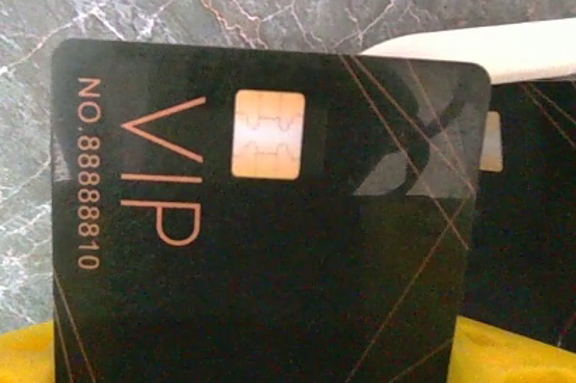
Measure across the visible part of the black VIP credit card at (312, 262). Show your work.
True size ≈ 5.4 cm
Edges: (53, 256), (463, 266)
Size in the image = √((463 - 53)² + (266 - 256)²) = 410 px
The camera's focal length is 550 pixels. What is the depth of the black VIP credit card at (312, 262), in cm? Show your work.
Depth = focal length · true size / size in the image = 550 · 5.4 / 410 = 7.2 cm
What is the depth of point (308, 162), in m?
0.070
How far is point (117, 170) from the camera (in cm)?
6.8
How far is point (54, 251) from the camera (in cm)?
6.9
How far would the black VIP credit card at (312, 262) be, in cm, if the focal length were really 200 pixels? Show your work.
Depth = focal length · true size / size in the image = 200 · 5.4 / 410 = 2.6 cm
